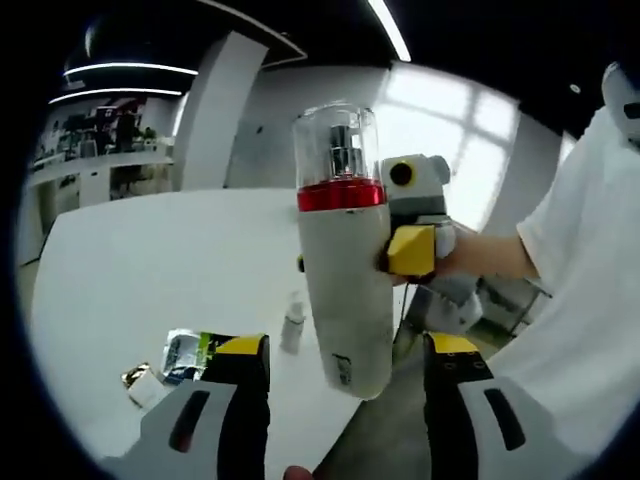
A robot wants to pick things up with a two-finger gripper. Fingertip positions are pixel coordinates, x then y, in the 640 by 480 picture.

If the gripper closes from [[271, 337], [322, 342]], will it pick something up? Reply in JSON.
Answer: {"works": false, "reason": "misses"}

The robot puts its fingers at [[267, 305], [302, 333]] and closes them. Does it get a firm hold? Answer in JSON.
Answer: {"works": false, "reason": "slips"}

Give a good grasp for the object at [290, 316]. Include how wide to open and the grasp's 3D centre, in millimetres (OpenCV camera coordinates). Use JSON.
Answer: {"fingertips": [[278, 299], [313, 325]], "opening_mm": 73, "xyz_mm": [-70, 102, 313]}

